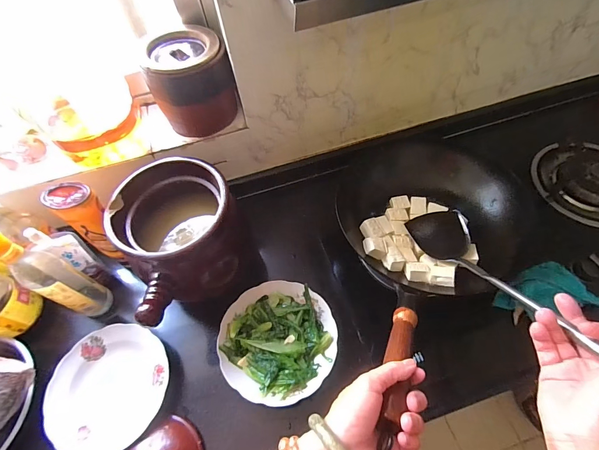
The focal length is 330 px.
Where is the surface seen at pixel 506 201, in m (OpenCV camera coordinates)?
(0.384, -0.043, 0.617)

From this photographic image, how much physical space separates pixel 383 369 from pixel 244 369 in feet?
0.947

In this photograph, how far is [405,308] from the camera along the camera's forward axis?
0.438 meters

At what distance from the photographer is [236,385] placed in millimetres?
537

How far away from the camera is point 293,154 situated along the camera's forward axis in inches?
30.18

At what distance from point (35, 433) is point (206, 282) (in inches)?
13.41

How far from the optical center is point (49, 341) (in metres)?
0.653

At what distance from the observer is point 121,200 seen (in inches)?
21.28

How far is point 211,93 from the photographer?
22.91 inches

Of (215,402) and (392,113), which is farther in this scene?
(392,113)

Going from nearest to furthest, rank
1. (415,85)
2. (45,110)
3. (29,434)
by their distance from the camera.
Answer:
(29,434)
(45,110)
(415,85)

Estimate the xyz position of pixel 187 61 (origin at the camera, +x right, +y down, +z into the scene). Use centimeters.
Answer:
(-18.7, -27.3, 55.6)

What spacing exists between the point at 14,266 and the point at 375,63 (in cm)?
69.1

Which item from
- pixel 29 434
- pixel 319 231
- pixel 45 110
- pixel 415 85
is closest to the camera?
pixel 29 434

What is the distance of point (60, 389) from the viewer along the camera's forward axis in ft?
1.841

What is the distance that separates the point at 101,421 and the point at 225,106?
58.6 cm

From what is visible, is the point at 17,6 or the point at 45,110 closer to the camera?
the point at 17,6

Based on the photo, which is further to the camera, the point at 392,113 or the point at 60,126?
the point at 392,113

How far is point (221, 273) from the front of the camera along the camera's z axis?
1.967 ft

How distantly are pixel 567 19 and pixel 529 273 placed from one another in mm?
566

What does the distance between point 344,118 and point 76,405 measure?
0.729 meters

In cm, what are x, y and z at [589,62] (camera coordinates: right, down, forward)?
(75.6, -42.3, 86.8)

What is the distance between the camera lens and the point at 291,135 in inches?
27.86
